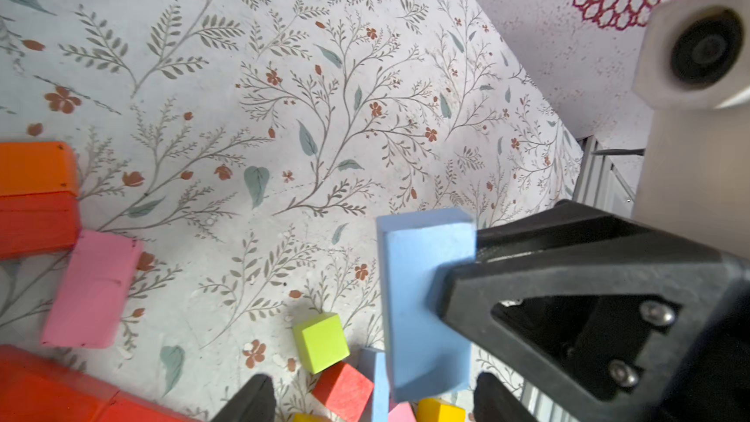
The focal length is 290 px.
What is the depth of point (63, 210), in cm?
16.3
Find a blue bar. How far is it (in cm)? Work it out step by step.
Pixel: (417, 289)
Edge pixels: (425, 211), (437, 395)
Span in the image = sqrt((437 - 425)^2 + (395 - 211)^2) = 184 px
Real span ≈ 6.2 cm
Depth = focal length * real span / span in the image = 290 * 6.2 / 184 = 9.8 cm
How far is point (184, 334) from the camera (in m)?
0.189
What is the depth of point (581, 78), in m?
0.544
